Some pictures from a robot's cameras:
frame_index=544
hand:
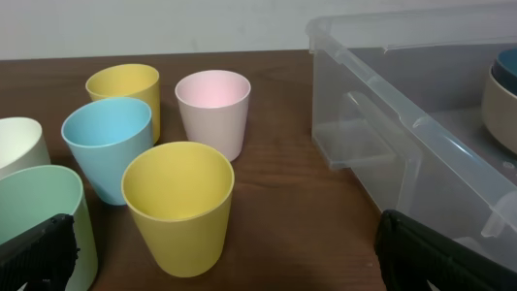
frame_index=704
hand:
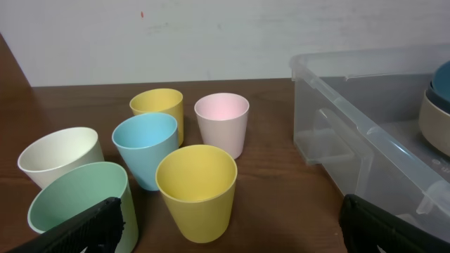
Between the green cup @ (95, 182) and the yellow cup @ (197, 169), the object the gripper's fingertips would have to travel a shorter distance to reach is the yellow cup.
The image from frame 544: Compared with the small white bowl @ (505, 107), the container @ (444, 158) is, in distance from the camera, closer.
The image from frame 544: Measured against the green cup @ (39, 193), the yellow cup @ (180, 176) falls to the right in the image.
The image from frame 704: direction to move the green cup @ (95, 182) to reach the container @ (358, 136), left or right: right
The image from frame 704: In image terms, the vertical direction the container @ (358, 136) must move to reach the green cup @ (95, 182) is down.
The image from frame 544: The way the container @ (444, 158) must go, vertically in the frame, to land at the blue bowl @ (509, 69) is up.
